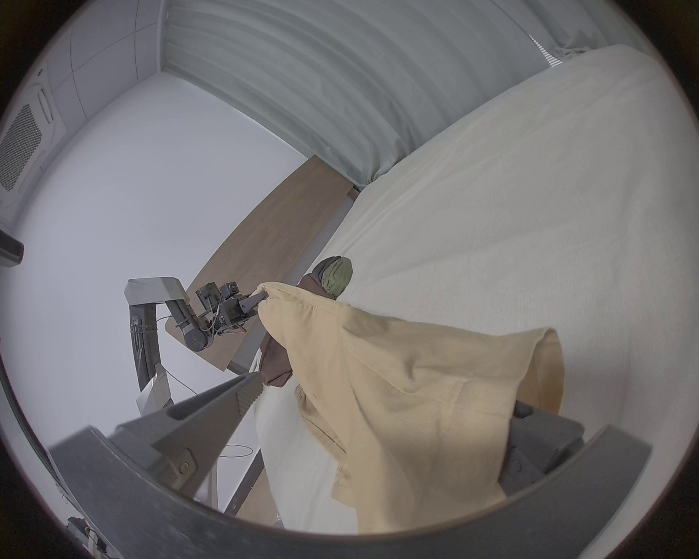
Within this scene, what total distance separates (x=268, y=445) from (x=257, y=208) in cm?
112.6

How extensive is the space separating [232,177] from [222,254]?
21.70 inches

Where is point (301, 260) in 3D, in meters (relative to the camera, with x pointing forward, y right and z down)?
(1.121, -0.292, -0.120)

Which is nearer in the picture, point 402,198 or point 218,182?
point 402,198

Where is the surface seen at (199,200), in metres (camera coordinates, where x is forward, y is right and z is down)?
(0.903, -0.907, -0.479)

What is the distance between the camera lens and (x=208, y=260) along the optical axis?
86.2cm

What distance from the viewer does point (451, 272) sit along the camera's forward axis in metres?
0.233

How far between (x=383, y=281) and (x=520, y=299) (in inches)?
9.66

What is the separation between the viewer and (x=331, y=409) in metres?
0.198

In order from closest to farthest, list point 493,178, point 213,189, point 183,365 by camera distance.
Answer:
point 493,178 < point 183,365 < point 213,189

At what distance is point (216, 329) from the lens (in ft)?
1.286

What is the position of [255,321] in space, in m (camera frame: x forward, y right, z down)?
(0.913, -0.492, 0.220)

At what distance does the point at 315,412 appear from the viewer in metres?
0.261

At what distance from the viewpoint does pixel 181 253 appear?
0.822 meters

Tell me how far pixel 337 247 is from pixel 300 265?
383 mm

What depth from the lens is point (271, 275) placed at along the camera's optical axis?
1000 mm

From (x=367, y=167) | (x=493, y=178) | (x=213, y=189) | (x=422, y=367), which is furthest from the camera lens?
(x=367, y=167)

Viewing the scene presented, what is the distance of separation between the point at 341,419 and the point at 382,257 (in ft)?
1.099

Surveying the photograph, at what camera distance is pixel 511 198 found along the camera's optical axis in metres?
0.202

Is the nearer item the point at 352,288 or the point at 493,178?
the point at 493,178

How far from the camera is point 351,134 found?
1036mm

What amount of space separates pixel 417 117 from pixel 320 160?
0.761 meters

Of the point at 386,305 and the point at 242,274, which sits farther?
the point at 242,274
